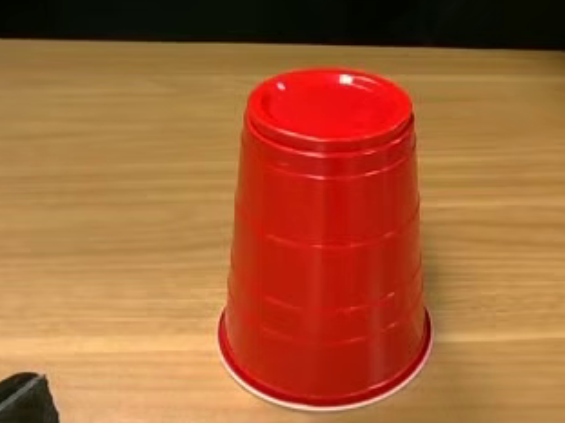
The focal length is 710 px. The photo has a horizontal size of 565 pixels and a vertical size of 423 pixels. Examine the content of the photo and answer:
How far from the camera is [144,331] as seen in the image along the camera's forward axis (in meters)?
0.326

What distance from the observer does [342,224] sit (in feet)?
0.809

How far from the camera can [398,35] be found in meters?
0.630

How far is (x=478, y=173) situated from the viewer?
1.411 feet

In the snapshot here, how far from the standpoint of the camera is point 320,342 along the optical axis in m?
0.271

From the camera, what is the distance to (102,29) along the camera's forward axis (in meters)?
0.644

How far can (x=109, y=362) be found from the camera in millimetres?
313

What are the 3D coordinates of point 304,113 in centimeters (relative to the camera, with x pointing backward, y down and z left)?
(-24.4, -3.4, -0.8)

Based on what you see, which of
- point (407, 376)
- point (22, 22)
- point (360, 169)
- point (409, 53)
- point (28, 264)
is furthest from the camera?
point (22, 22)

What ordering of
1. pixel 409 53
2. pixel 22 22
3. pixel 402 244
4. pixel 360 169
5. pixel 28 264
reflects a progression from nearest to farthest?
pixel 360 169 < pixel 402 244 < pixel 28 264 < pixel 409 53 < pixel 22 22

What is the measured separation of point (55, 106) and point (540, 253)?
0.339 metres

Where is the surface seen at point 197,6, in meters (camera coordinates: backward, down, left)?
(-0.627, -0.180, 0.073)

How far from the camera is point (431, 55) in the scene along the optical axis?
58.9 centimetres

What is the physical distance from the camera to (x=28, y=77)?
551 mm

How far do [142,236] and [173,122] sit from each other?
128 mm

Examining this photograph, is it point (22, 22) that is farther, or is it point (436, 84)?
point (22, 22)

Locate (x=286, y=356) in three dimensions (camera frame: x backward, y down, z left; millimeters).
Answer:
(-279, 56, -2)

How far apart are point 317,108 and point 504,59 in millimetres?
390

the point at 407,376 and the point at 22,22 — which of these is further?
the point at 22,22

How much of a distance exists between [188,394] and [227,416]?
2.0 cm

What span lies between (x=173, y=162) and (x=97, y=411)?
18.8 centimetres

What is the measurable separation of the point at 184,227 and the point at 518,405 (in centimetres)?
19.5

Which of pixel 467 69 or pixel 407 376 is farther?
pixel 467 69
